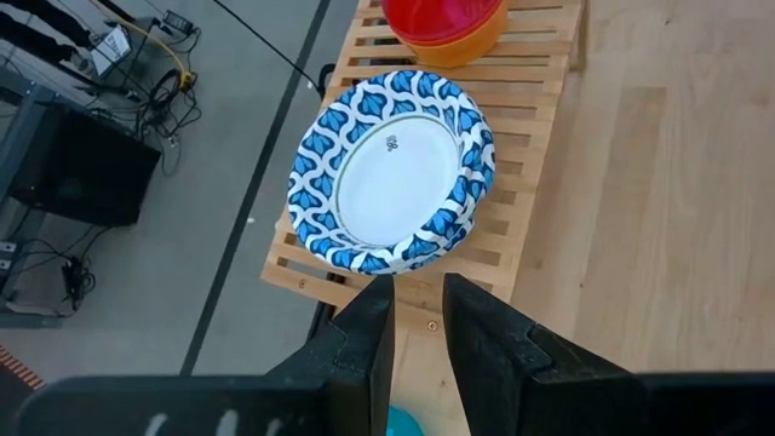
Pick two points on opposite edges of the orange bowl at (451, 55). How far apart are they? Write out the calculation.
Actual size ≈ 9.0 cm
Opposite edges: (417, 55), (507, 24)
Apparent size = √((507 − 417)² + (55 − 24)²) = 95 px
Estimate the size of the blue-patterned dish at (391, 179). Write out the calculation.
Actual size ≈ 18.1 cm
Opposite edges: (346, 268), (439, 76)
Apparent size = √((439 − 346)² + (268 − 76)²) = 213 px
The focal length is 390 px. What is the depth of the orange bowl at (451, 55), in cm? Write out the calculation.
Depth = focal length × actual size / apparent size = 390 × 9.0 / 95 = 36.9 cm
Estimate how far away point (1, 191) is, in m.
1.841
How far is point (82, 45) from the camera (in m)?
2.426
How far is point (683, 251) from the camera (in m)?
0.409
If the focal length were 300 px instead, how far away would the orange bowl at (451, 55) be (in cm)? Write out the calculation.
Depth = focal length × actual size / apparent size = 300 × 9.0 / 95 = 28.4 cm
